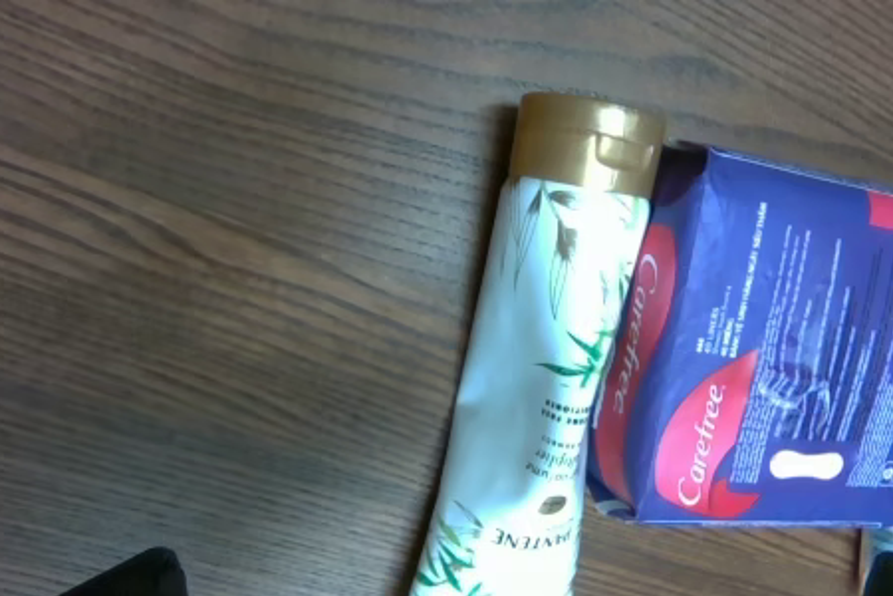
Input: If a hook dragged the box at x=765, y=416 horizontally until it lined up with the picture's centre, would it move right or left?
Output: Left
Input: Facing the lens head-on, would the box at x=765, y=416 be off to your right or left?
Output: Left
